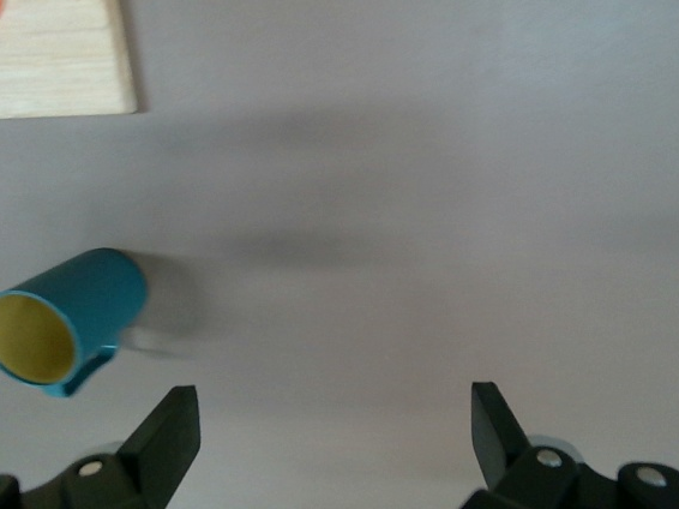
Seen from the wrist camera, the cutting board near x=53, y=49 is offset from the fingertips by 232 millimeters left.
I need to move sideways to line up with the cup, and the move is 252 millimeters left.
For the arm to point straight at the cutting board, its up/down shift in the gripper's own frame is 171 millimeters up.
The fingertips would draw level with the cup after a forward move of 223 millimeters.
